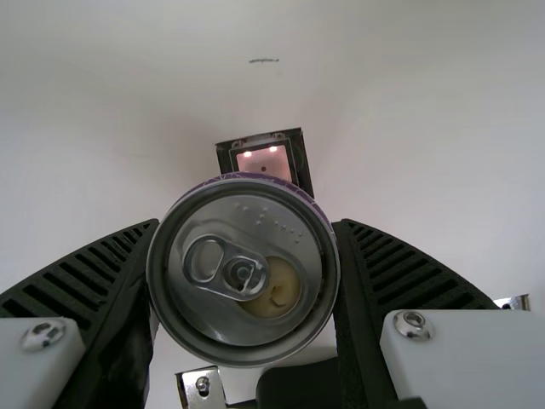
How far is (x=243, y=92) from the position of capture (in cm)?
26.8

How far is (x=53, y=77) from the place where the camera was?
0.261 metres

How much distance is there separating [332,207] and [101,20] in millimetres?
237

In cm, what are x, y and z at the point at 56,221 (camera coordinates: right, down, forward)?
(-18.0, 1.9, 27.4)

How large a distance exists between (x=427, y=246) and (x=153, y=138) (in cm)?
24.8

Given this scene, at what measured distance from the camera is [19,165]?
26.8 cm

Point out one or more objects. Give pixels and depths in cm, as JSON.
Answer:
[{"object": "scanner", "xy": [265, 160], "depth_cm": 27.4}, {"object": "can", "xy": [244, 270], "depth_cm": 9.8}]

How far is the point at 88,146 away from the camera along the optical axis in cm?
26.8

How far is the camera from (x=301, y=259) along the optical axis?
0.102 m

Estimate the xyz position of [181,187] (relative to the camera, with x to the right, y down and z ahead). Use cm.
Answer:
(-7.5, -0.9, 27.5)

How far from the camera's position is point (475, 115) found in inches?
10.85

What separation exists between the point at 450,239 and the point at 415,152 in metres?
0.082

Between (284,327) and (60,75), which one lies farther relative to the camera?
(60,75)

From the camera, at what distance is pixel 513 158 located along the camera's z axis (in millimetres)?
280

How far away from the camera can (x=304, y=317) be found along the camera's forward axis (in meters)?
0.101

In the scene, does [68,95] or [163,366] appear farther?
[163,366]

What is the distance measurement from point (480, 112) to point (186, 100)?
24.3cm

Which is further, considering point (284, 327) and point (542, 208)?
point (542, 208)
